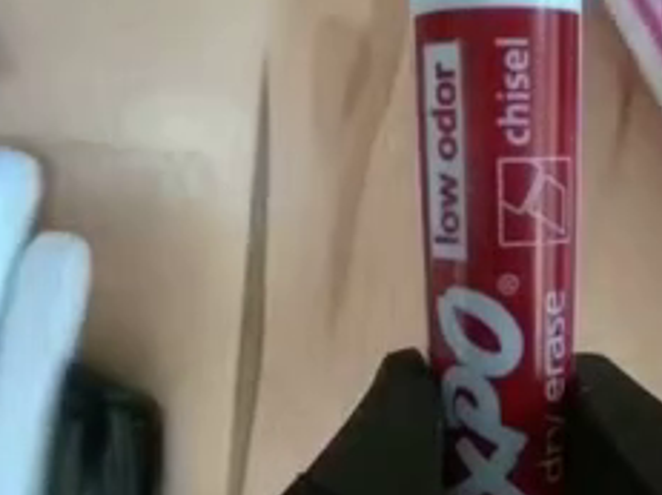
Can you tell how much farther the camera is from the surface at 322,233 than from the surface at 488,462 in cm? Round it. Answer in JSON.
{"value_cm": 5}

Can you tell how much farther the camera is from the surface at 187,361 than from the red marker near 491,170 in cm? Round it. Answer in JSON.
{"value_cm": 6}

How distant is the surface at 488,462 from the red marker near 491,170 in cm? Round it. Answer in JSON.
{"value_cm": 3}

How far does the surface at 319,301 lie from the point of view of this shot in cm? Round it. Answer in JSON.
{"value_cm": 15}

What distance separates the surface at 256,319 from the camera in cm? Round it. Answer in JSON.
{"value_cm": 15}

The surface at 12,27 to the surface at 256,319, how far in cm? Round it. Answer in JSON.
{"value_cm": 6}

